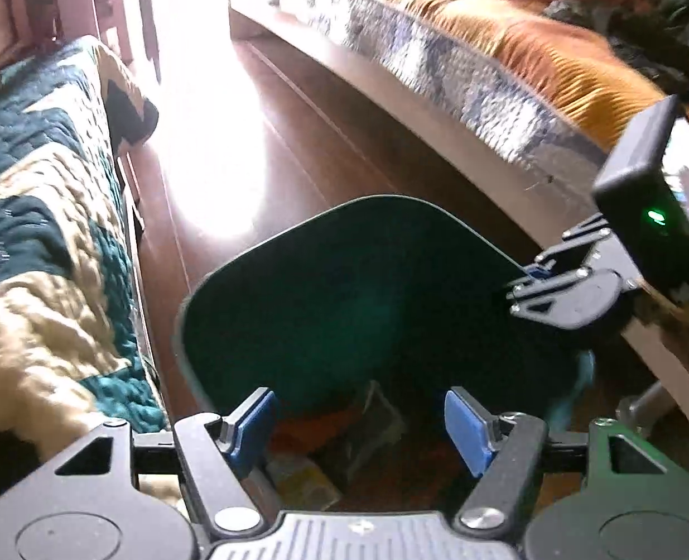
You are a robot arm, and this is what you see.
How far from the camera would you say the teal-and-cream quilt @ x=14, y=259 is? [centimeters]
Its depth is about 14.6 cm.

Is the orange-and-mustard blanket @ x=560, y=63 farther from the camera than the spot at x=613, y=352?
no

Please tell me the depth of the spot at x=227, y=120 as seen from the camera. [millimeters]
The depth is 981 mm.

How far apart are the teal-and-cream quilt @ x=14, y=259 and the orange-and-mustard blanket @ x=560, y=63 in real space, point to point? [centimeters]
The distance is about 47.7 cm.

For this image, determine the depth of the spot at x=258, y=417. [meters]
Depth: 0.118 m.

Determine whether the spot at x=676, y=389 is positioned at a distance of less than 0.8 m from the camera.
yes

